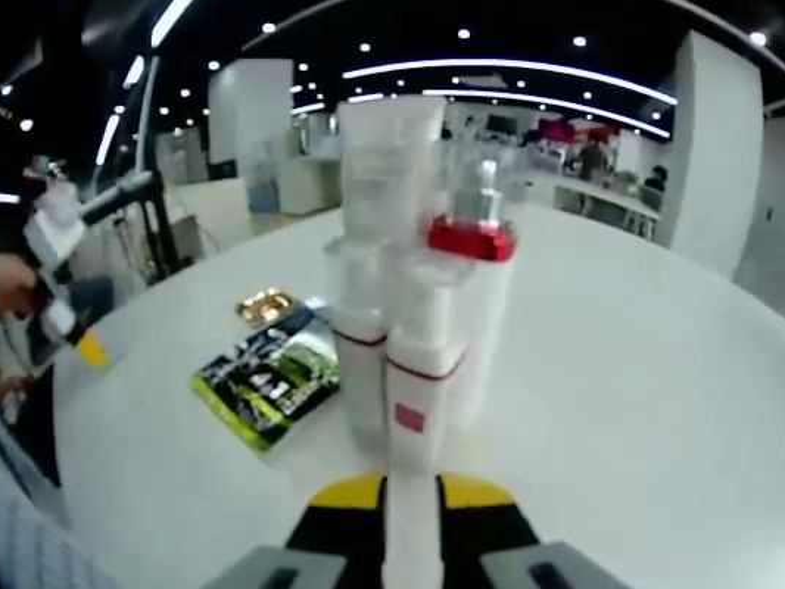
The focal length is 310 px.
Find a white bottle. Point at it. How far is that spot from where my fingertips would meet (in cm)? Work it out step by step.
Where the fingertips would meet: at (438, 464), depth ≈ 12.8 cm
White bottle: at (426, 345), depth ≈ 11.6 cm
Forward = object depth - fingertip depth = 11.6 - 12.8 = -1.2 cm
Right of the fingertips ≈ -0.6 cm
Down from the fingertips ≈ -5.3 cm
Distance = √(forward² + right² + down²) = √((-1.2)² + (-0.6)² + (-5.3)²) = 5.5 cm
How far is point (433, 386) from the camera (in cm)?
12.2
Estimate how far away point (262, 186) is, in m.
3.365
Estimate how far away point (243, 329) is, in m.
0.282
